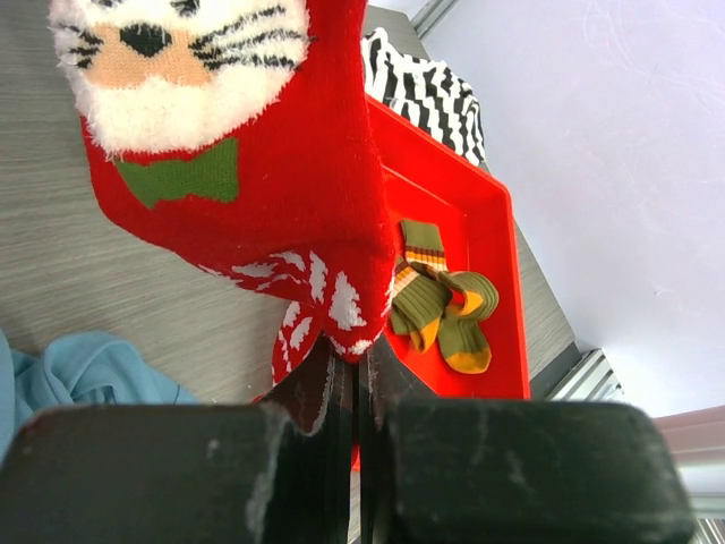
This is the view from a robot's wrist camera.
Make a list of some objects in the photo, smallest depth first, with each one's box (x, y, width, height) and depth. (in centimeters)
teal cloth: [0, 330, 196, 130], 29.9 cm
red storage box: [368, 99, 162, 300], 66.8 cm
black and white striped cloth: [361, 28, 124, 137], 72.2 cm

